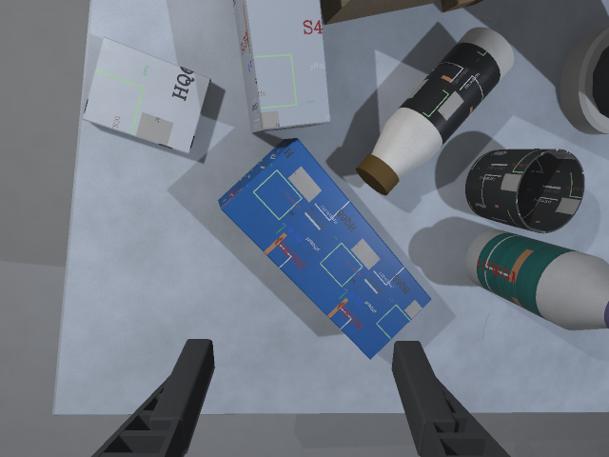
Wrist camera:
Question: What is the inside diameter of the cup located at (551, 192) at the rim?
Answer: 59 mm

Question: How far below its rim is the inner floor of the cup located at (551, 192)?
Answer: 50 mm

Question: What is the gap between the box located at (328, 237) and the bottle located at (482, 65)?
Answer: 24 mm

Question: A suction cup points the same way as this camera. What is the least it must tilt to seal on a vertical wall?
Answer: 71°

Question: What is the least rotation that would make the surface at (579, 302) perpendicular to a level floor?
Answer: 29°

